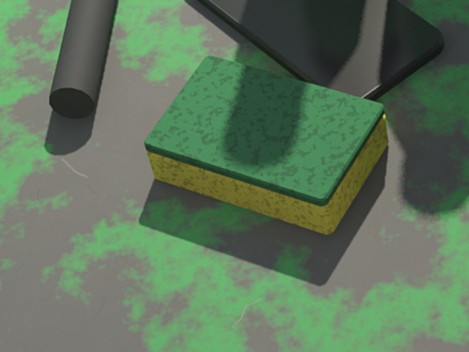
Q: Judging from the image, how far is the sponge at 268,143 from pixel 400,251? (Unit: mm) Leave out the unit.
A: 86
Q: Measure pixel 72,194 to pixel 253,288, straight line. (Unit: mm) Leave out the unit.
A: 119
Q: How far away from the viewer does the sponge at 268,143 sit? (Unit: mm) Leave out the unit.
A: 841
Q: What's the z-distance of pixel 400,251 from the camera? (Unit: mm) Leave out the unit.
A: 820
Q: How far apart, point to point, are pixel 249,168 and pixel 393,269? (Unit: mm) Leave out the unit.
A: 87
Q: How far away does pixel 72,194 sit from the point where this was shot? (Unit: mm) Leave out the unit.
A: 880
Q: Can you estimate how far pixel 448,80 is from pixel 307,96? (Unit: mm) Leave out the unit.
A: 82
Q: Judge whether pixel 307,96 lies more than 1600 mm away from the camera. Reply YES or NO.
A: NO
